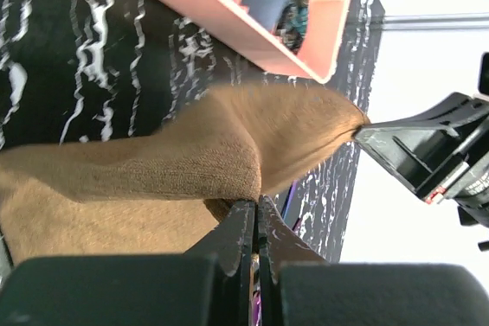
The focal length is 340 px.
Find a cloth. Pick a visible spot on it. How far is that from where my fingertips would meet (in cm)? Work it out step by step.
Where the fingertips would meet: pixel (258, 199), depth ~ 14.9 cm
Cloth: pixel (149, 194), depth ~ 16.8 cm
Ahead = object depth - fingertip depth = 16.8 - 14.9 = 1.9 cm
Right of the fingertips ~ -5.5 cm
Down from the fingertips ~ 0.0 cm
Straight-line distance = sqrt(ahead**2 + right**2 + down**2) = sqrt(1.9**2 + (-5.5)**2 + 0.0**2) = 5.8 cm
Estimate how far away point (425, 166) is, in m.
0.302
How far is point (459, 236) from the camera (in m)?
0.766
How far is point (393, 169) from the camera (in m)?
0.304
